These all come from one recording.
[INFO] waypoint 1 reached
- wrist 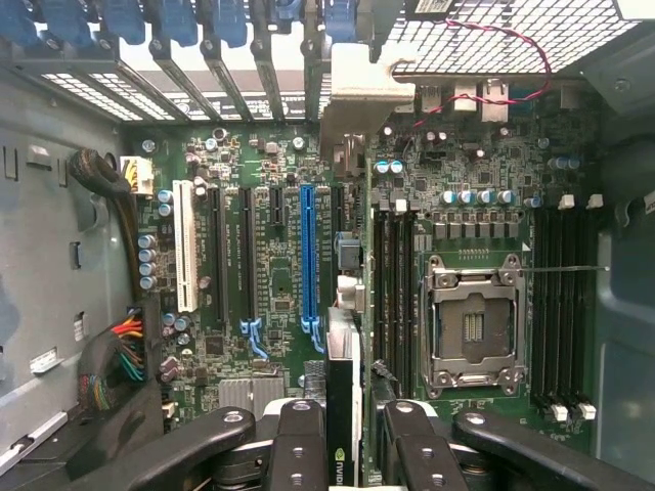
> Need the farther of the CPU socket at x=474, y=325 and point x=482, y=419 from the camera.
the CPU socket at x=474, y=325
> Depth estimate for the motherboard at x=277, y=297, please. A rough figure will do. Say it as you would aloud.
twenty-eight centimetres
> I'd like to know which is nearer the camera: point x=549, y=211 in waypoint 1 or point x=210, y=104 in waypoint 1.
point x=210, y=104 in waypoint 1
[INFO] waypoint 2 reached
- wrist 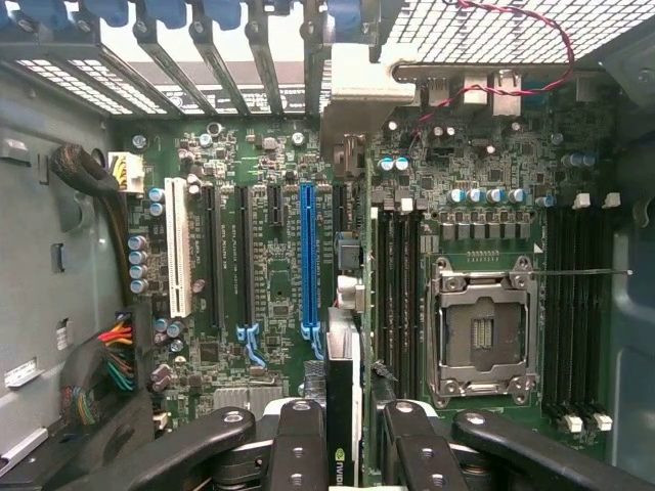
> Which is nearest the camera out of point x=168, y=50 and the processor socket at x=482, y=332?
point x=168, y=50
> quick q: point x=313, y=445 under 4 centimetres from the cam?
nope
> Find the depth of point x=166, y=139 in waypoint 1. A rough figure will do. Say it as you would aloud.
twenty-seven centimetres
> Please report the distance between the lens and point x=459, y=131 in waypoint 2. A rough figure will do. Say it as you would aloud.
twenty-six centimetres
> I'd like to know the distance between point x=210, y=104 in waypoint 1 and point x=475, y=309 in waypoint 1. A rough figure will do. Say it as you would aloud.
twenty-two centimetres
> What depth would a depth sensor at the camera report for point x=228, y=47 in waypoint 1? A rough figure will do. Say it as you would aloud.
sixteen centimetres
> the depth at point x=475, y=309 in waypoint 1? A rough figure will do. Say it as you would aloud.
twenty-eight centimetres
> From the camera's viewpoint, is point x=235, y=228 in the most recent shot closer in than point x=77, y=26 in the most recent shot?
nope
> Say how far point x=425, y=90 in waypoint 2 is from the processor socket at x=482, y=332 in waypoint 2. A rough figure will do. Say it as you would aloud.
sixteen centimetres
